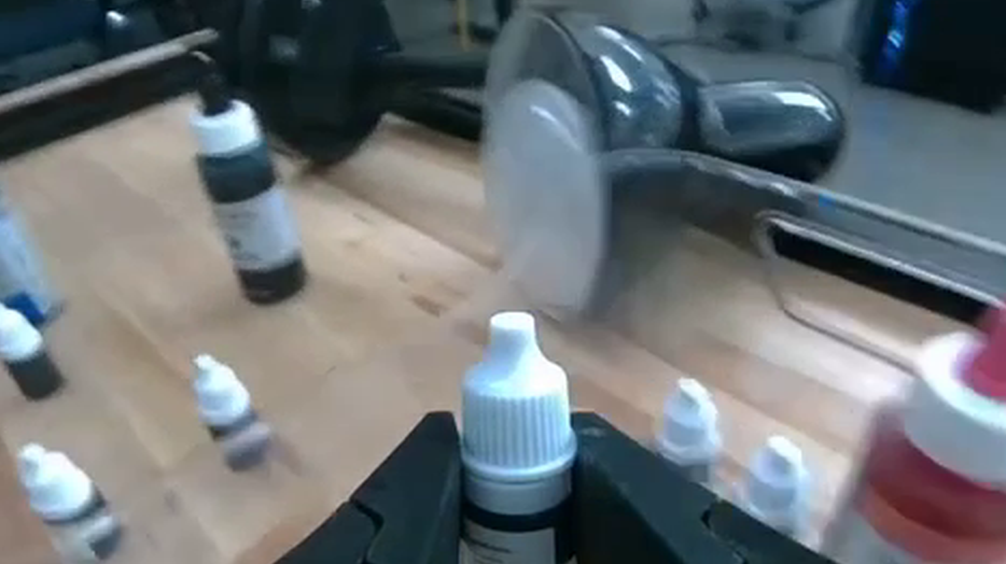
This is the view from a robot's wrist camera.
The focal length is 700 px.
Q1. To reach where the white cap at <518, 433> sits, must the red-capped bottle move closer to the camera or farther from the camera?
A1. closer

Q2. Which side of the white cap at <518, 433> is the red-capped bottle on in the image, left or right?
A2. right

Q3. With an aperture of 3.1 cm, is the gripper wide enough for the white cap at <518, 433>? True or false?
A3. true

